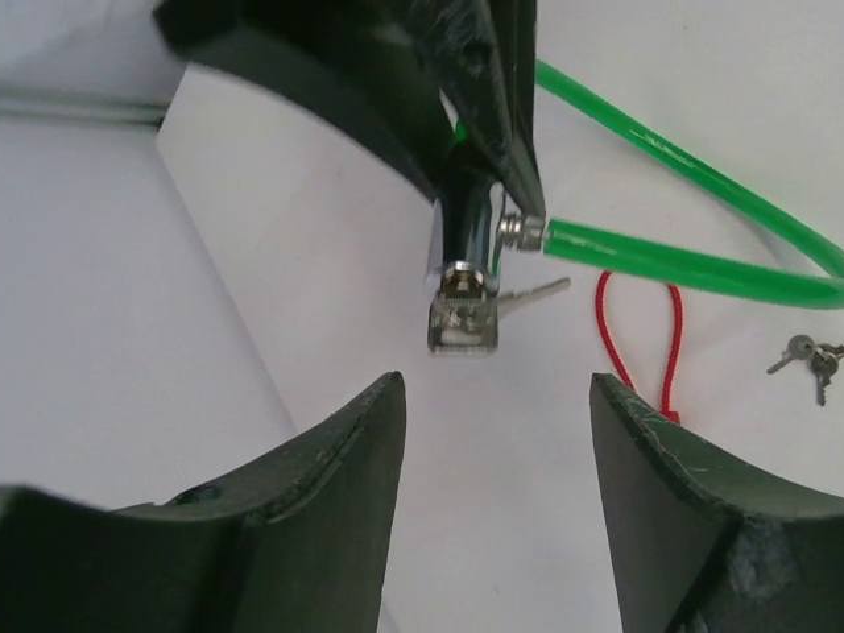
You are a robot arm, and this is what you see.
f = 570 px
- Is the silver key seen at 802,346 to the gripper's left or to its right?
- Right.
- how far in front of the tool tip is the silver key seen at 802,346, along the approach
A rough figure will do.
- Approximately 11 cm.
